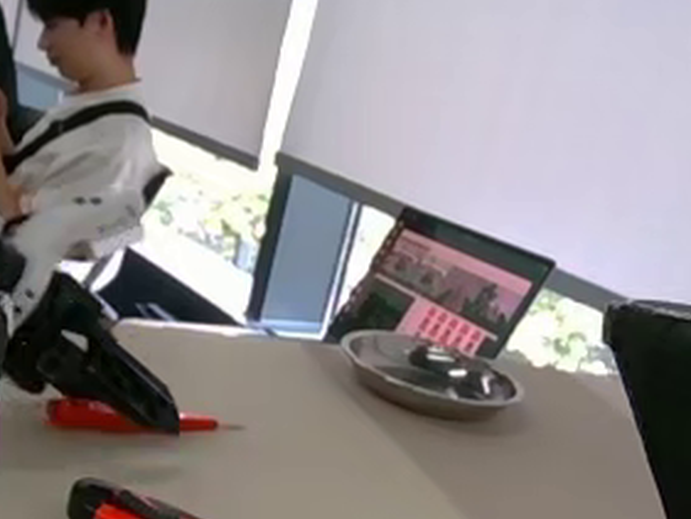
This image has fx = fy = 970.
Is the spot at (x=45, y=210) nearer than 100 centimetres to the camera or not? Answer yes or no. Yes.
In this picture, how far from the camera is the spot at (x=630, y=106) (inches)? 44.9 inches.
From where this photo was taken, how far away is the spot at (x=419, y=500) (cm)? 53.7 centimetres.
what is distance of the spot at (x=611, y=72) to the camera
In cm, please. 116.7 centimetres.
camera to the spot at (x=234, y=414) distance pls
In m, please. 0.587 metres.
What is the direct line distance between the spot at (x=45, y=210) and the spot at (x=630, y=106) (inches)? 30.5 inches.
